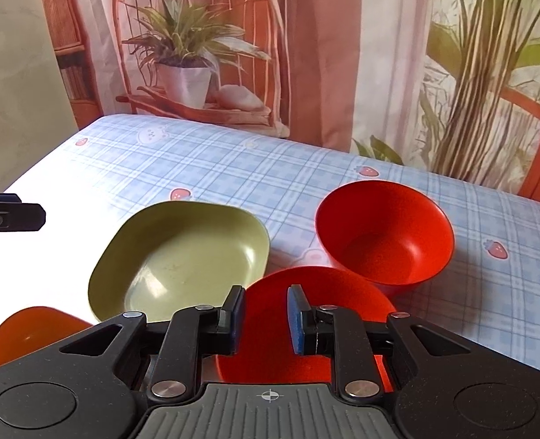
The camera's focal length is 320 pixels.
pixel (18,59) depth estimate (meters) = 0.75
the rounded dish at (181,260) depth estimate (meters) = 0.31
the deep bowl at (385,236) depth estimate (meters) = 0.31
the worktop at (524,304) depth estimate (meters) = 0.24
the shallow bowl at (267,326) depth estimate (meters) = 0.23
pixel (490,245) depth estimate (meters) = 0.30
